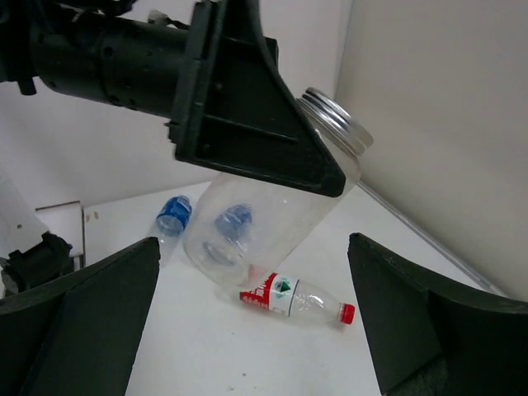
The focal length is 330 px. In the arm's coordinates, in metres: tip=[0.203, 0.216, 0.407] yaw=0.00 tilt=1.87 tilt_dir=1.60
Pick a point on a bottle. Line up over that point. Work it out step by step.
Bottle: pixel (289, 296)
Going straight down, the gripper lands: below the picture
Offset right in the picture ≈ 0.062 m
Offset up in the picture ≈ 0.248 m
Picture right, in the arm's axes = (cos(yaw), sin(yaw)) = (cos(0.00), sin(0.00)) = (1.000, 0.000)
Picture up, in the arm's axes = (-sin(yaw), cos(yaw)) = (0.000, 1.000)
Move = offset right × picture right + offset up × picture up = 0.062 × (1.000, 0.000) + 0.248 × (0.000, 1.000) = (0.062, 0.248) m
Target = tip + move = (0.203, 0.216) + (0.062, 0.248) = (0.265, 0.464) m
Length of the move = √(0.062² + 0.248²) = 0.256 m
Lined up already (within 0.02 m)? 0.256 ≥ 0.02, so no
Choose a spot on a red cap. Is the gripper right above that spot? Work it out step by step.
Red cap: pixel (347, 308)
Going straight down, the gripper lands: below the picture
Offset right in the picture ≈ 0.158 m
Offset up in the picture ≈ 0.236 m
Picture right, in the arm's axes = (cos(yaw), sin(yaw)) = (cos(0.00), sin(0.00)) = (1.000, 0.000)
Picture up, in the arm's axes = (-sin(yaw), cos(yaw)) = (0.000, 1.000)
Move = offset right × picture right + offset up × picture up = 0.158 × (1.000, 0.000) + 0.236 × (0.000, 1.000) = (0.158, 0.236) m
Target = tip + move = (0.203, 0.216) + (0.158, 0.236) = (0.361, 0.452) m
Length of the move = √(0.158² + 0.236²) = 0.284 m
Lined up (within 0.02 m)? 0.284 ≥ 0.02, so no
